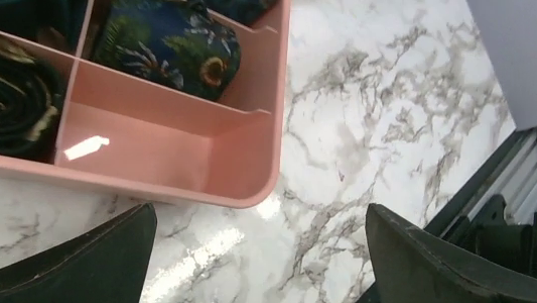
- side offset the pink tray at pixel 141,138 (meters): left 0.088
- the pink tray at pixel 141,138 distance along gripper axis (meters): 0.112
